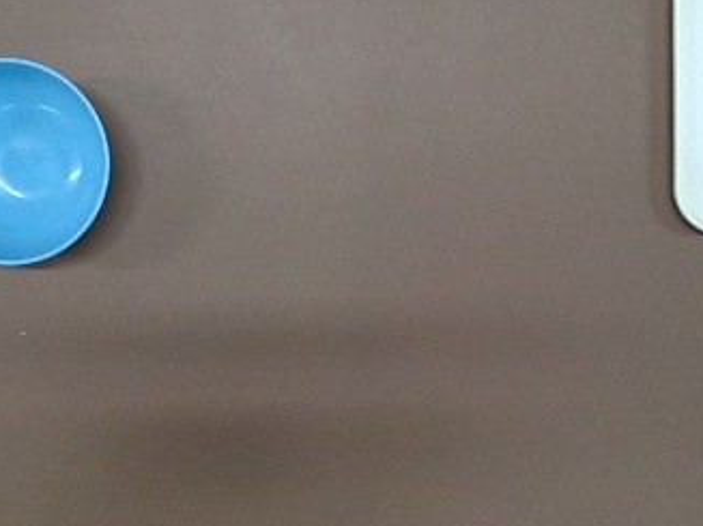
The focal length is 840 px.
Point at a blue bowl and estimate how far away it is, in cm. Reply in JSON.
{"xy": [5, 147], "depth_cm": 57.9}
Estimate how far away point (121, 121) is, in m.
0.590
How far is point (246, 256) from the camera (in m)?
0.598
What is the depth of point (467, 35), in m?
0.581
